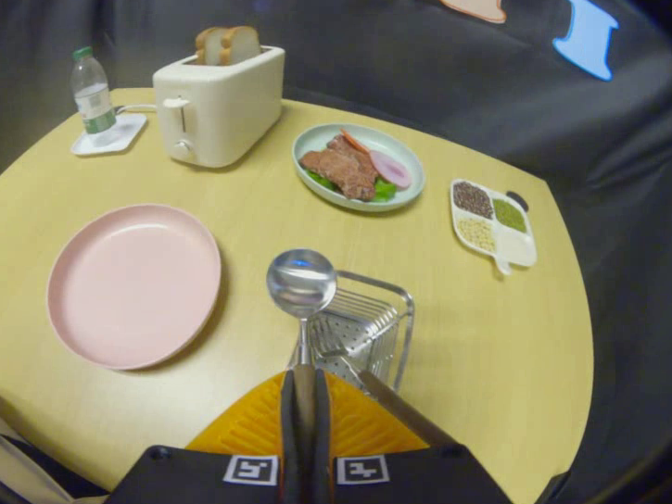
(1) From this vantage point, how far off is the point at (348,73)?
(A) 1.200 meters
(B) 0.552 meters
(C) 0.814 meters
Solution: B
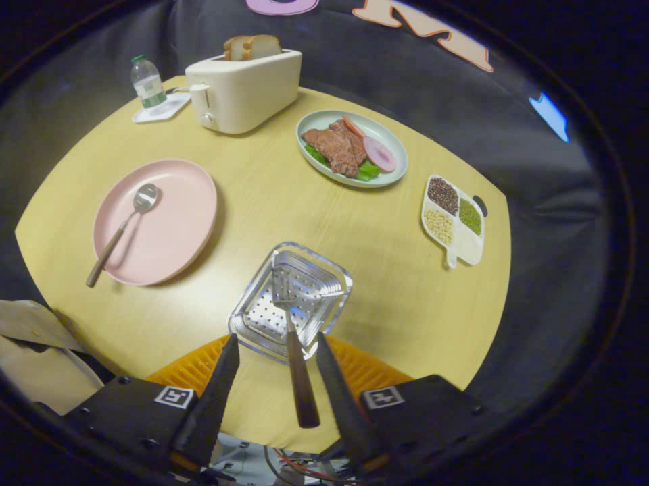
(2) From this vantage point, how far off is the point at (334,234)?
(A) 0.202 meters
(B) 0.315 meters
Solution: B
